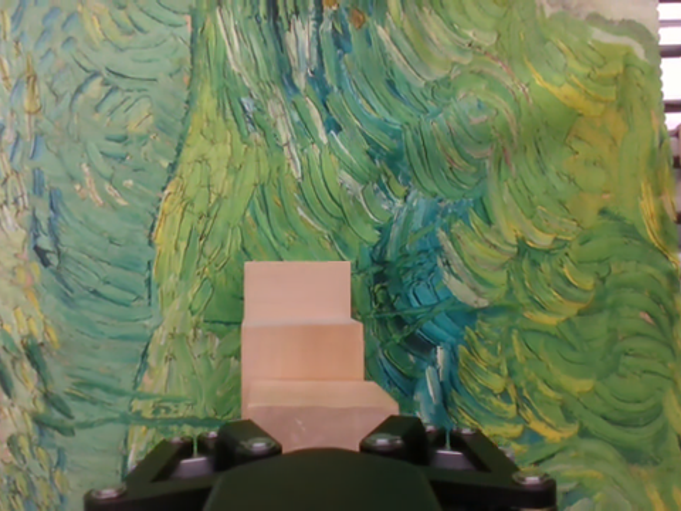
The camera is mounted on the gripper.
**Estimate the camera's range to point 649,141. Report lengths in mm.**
I'd estimate 454 mm.

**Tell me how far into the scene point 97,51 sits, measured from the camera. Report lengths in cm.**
The depth is 40.2 cm.

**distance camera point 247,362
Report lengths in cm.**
Looks like 29.4 cm.

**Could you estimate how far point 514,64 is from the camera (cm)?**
Close to 44.1 cm.

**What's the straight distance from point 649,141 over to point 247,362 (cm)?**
That's roughly 33.1 cm.

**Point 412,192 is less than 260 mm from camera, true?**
No

